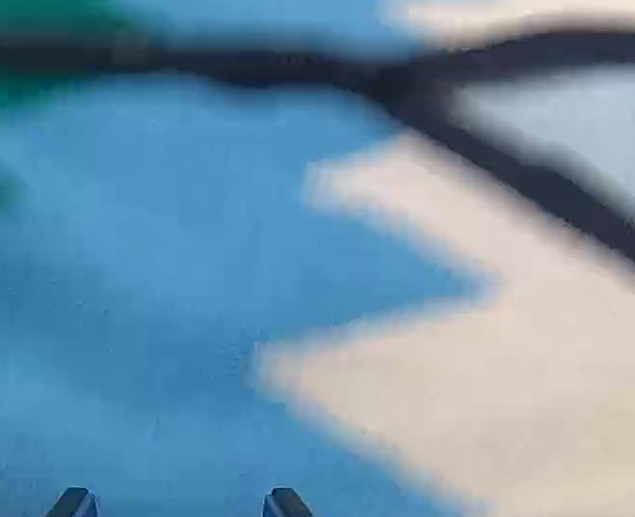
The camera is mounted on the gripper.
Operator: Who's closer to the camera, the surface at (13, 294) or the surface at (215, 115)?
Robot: The surface at (13, 294)
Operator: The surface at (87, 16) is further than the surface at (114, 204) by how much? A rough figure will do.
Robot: 0.09 meters
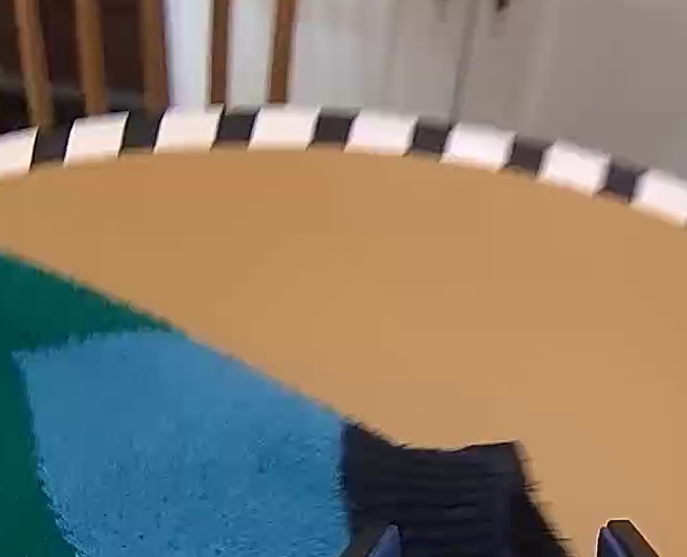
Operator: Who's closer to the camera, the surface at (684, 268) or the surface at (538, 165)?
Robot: The surface at (684, 268)
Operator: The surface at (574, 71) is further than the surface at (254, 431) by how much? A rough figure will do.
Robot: 0.69 meters
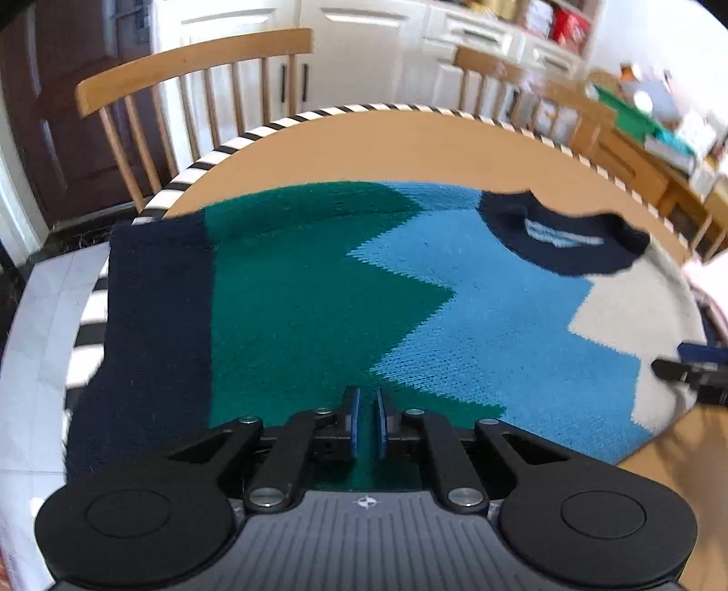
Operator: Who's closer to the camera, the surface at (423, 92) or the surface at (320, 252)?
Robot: The surface at (320, 252)
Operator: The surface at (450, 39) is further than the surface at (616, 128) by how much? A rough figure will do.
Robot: 0.15 meters
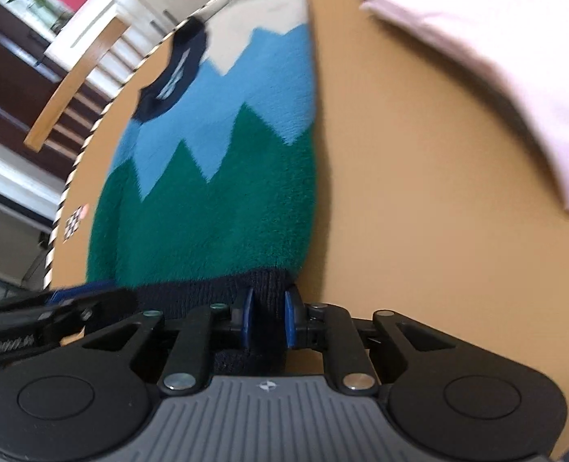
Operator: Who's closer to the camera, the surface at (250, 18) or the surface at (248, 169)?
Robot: The surface at (248, 169)
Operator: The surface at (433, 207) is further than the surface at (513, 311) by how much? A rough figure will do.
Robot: 0.04 meters
